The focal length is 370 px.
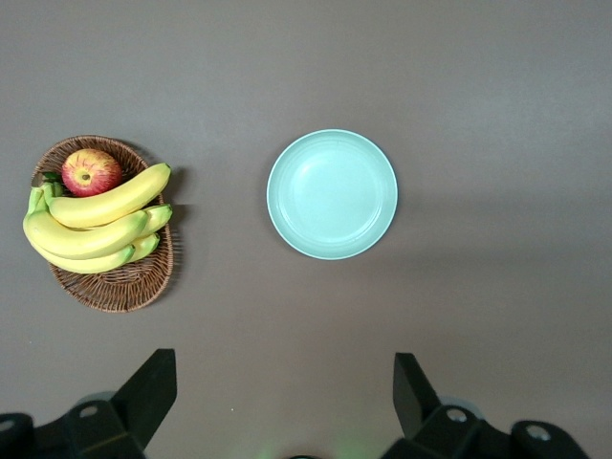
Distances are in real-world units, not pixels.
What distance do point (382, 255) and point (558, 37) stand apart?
1.356 feet

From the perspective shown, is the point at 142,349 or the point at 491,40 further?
the point at 142,349

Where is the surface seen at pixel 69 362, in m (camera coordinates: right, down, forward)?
(-0.425, 0.229, 0.651)

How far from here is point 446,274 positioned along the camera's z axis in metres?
0.61

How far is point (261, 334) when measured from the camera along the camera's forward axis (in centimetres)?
63.6

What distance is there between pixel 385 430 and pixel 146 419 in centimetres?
65.2

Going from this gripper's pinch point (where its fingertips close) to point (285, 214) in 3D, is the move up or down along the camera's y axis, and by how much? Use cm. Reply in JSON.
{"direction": "up", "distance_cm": 9.2}

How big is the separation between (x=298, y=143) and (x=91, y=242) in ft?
1.05

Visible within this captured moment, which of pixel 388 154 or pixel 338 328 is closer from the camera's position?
pixel 388 154

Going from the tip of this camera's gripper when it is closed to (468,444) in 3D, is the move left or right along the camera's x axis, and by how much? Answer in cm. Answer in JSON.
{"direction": "right", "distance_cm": 5.1}

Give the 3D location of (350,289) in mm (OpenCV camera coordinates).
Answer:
(69, 93, 618)

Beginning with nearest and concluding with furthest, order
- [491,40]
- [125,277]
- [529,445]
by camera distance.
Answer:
[529,445] → [491,40] → [125,277]

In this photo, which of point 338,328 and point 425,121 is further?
point 338,328

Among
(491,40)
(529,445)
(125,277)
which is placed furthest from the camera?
(125,277)

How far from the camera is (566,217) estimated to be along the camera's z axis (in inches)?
23.34

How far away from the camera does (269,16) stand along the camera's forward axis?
539 millimetres

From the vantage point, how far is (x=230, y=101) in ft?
1.84

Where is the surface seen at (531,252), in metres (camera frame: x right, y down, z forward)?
(0.365, 0.032, 0.604)

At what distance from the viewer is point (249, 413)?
66.7 centimetres

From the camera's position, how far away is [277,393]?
658mm

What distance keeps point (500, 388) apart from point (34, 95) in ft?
2.97

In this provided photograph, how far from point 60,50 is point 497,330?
826 millimetres

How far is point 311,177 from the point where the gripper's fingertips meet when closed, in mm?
439

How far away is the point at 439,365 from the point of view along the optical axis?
0.64 metres

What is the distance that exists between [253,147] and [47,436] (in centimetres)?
51.1

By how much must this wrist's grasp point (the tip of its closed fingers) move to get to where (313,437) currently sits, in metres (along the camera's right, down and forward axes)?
(0.018, 0.311, 0.510)

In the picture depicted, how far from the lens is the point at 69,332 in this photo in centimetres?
63.9
